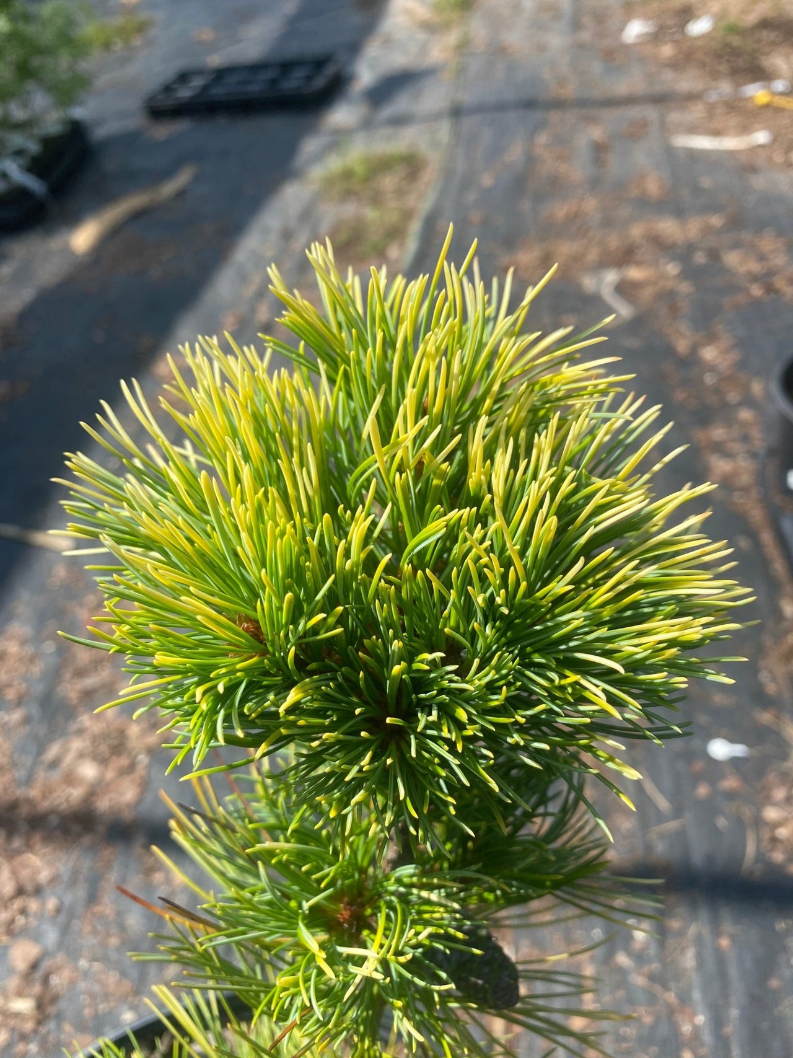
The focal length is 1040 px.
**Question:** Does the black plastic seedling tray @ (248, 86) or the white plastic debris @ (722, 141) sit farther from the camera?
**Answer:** The black plastic seedling tray

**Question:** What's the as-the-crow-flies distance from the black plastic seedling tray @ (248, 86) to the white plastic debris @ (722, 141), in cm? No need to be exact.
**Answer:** About 126 cm

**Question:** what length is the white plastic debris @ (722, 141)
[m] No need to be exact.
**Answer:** About 0.21 m

